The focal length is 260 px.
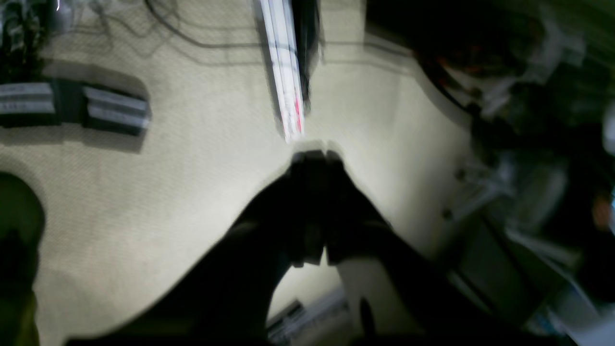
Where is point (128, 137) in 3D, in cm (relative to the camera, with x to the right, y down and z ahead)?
(-28.8, -5.9, 40.5)

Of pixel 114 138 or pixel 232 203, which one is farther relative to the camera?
pixel 232 203

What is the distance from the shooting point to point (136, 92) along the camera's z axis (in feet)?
1.241

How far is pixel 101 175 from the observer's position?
41.6 cm

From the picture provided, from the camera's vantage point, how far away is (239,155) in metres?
0.511

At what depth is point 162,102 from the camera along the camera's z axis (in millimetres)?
400

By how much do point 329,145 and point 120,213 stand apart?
41.4 centimetres

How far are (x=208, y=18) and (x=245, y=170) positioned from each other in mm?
271

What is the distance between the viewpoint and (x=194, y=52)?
1.258 ft

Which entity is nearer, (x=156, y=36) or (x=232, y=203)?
(x=156, y=36)

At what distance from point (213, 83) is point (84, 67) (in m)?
0.162

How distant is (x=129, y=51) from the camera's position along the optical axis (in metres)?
0.348

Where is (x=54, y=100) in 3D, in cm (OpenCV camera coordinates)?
(-34.4, -10.1, 34.1)

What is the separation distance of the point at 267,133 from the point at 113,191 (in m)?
0.281

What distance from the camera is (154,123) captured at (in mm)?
411

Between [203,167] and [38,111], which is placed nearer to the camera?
[38,111]

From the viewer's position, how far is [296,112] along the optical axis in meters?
0.485

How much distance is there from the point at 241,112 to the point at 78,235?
357mm

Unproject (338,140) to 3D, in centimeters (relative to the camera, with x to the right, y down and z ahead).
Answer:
(5.7, -7.6, 56.5)

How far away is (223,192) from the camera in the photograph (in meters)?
0.540

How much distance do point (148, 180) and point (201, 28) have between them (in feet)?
0.879
